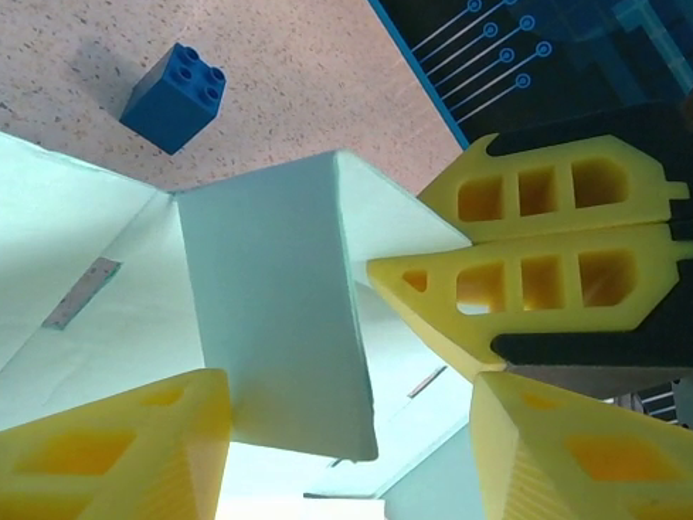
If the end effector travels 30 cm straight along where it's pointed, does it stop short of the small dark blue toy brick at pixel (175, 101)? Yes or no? No
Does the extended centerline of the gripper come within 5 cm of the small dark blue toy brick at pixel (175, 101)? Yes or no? No
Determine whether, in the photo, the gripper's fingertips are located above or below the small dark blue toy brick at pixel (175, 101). Below
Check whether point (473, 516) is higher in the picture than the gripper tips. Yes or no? No
